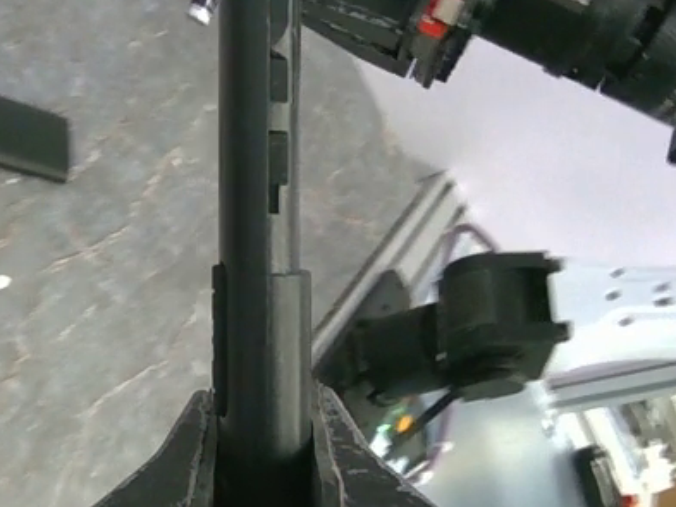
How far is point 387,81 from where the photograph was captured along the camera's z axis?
744 mm

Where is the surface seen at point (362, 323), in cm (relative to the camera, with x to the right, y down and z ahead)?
(1.7, 5.4, 56.4)

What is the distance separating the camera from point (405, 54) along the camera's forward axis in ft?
0.939

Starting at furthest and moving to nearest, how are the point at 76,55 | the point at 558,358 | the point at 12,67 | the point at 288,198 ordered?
the point at 558,358, the point at 76,55, the point at 12,67, the point at 288,198

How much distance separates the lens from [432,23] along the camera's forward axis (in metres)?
0.261

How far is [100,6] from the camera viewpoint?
452mm

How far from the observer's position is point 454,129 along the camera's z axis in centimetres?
78.7

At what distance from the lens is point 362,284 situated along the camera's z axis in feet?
1.981

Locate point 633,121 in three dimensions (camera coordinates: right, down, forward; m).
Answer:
(0.270, -0.120, 0.713)

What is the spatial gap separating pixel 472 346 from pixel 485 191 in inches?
14.56

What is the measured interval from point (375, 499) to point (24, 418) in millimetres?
282

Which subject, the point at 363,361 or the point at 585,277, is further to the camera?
the point at 363,361

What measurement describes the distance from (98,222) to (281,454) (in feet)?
1.070

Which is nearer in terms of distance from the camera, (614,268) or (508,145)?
(614,268)

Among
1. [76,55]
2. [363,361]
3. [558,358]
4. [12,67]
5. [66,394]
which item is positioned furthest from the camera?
[363,361]

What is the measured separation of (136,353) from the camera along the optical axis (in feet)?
1.284

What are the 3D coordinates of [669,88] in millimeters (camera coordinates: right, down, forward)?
(118, -58, 279)

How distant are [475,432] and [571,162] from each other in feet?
0.926

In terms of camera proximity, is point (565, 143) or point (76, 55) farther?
point (565, 143)

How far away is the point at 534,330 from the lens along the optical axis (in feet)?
1.516

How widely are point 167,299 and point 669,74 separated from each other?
27.6cm

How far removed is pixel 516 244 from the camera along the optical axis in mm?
826

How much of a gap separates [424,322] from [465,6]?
29.3 centimetres
